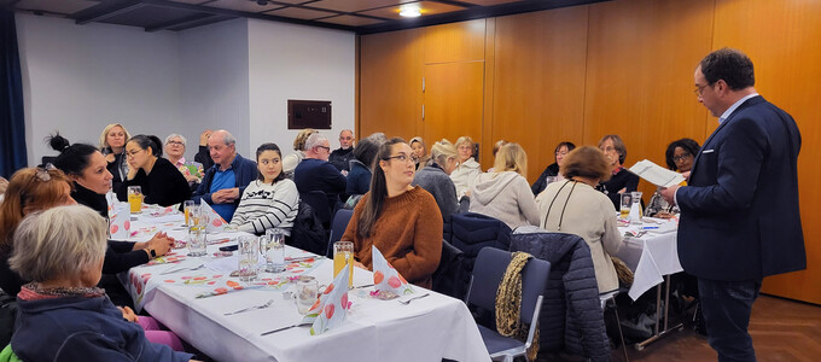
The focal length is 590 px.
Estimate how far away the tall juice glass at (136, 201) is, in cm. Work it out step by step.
Opposite edges: (135, 185), (136, 213)
Real size ≈ 20.0 cm
Size in the image = √((136 - 135)² + (213 - 185)²) = 28 px
Depth = focal length × real size / size in the image = 590 × 20.0 / 28 = 421.4 cm
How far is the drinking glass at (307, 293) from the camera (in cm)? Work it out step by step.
Opposite edges: (308, 276), (304, 315)
Real size ≈ 13.5 cm
Size in the image = √((308 - 304)² + (315 - 276)²) = 39 px
Depth = focal length × real size / size in the image = 590 × 13.5 / 39 = 204.2 cm
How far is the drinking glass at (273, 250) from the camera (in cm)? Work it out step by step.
Opposite edges: (275, 228), (274, 272)
Real size ≈ 19.8 cm
Size in the image = √((275 - 274)² + (272 - 228)²) = 44 px
Depth = focal length × real size / size in the image = 590 × 19.8 / 44 = 265.5 cm
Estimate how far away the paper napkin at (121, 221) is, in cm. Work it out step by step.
Opposite edges: (120, 202), (120, 240)
Real size ≈ 22.6 cm
Size in the image = 240 - 202 = 38 px
Depth = focal length × real size / size in the image = 590 × 22.6 / 38 = 350.9 cm
